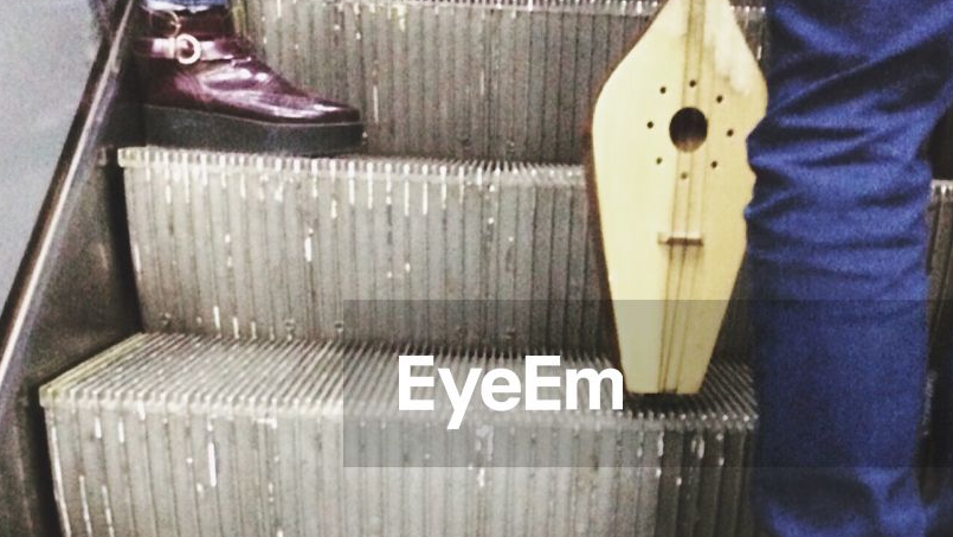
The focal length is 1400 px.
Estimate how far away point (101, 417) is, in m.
1.239
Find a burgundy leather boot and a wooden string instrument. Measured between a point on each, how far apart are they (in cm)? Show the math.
Burgundy leather boot: at (229, 94), depth ~ 145.8 cm
Wooden string instrument: at (677, 160), depth ~ 127.2 cm
Gap across the image ~ 46.4 cm
Depth gap = 145.8 - 127.2 = 18.6 cm
Total distance = sqrt(gap across the image**2 + depth gap**2) = sqrt(46.4**2 + 18.6**2) = 50.0 cm
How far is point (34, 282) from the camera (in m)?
1.255
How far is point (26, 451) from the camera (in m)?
1.231
